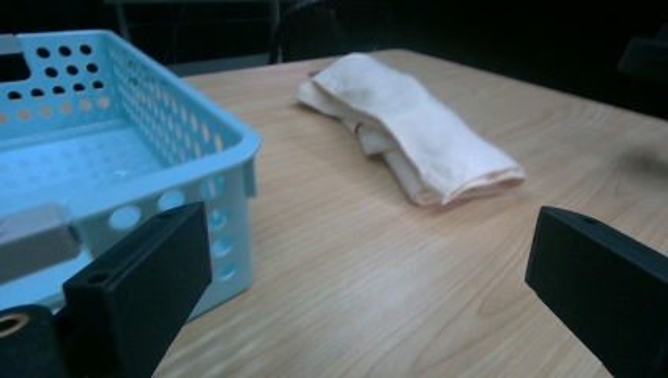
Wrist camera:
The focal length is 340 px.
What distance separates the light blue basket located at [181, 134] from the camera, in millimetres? 201
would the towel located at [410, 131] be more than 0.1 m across no
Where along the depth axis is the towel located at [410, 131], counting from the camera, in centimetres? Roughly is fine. 25
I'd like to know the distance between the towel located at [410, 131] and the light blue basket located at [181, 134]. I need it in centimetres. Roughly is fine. 16
